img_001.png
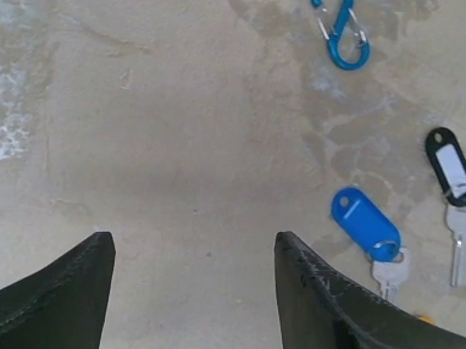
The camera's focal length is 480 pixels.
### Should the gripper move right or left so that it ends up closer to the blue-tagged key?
right

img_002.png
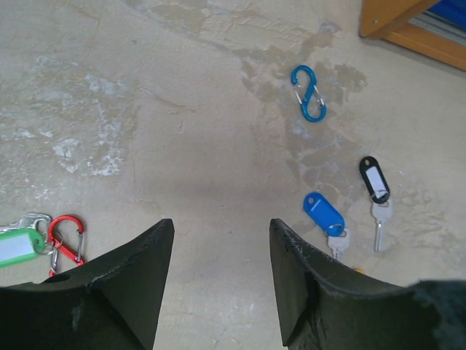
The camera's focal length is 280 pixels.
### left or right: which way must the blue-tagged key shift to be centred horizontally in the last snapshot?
left

